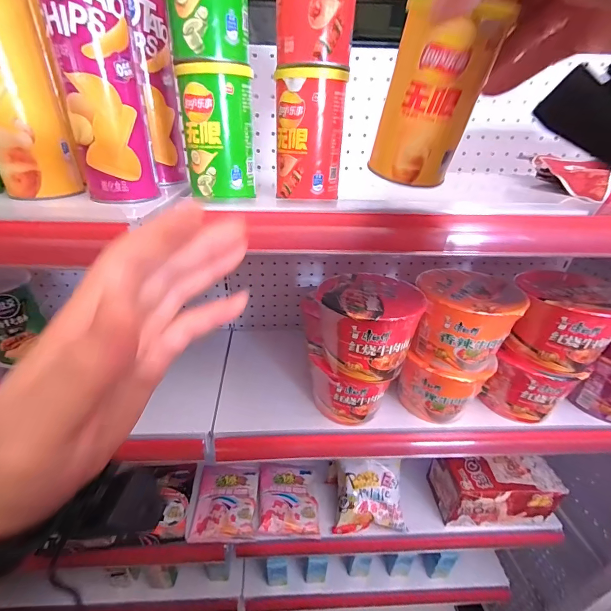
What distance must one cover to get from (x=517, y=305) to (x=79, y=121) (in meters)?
0.496

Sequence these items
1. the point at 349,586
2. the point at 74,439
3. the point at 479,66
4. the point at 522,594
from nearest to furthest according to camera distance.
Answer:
the point at 74,439 → the point at 479,66 → the point at 349,586 → the point at 522,594

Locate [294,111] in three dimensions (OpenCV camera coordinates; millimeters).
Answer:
(-11, -176, 302)

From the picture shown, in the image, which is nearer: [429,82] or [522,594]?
[429,82]

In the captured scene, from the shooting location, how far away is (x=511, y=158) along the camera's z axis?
583 millimetres

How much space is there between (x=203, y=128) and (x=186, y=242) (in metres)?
0.185

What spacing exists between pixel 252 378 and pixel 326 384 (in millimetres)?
158

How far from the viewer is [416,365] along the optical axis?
19.02 inches

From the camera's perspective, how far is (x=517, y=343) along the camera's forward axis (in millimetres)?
480

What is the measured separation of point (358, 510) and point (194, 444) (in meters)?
0.364

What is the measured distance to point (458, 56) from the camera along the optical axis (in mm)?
219

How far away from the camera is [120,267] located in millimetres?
139

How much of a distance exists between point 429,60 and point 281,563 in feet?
3.118

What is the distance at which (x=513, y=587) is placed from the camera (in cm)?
96.2

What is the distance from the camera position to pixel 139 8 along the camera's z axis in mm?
322

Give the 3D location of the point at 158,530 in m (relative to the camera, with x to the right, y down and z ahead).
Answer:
(-0.290, 0.443, 0.619)

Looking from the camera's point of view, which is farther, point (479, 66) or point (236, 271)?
point (236, 271)

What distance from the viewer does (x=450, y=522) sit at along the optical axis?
0.670 meters

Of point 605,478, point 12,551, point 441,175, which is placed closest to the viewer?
point 12,551

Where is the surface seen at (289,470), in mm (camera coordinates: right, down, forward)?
(-39, 387, 753)

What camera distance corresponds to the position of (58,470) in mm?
106

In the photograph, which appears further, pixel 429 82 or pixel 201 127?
pixel 201 127

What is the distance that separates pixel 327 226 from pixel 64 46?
25.2 cm
